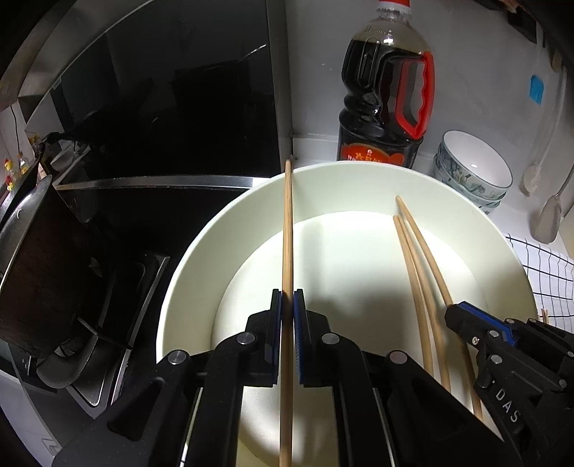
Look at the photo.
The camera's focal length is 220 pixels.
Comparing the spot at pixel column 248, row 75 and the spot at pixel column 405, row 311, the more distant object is the spot at pixel column 248, row 75.
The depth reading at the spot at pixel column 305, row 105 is 27.7 centimetres.
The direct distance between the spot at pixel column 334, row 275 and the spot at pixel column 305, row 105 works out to 24.4 centimetres.
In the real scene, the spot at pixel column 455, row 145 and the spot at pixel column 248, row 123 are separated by 26.7 centimetres, point to point.
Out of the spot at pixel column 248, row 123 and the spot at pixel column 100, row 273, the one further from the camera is the spot at pixel column 248, row 123.
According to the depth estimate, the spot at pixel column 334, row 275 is 18.5 centimetres from the camera.
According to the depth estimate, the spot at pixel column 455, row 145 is 20.6 centimetres from the camera.
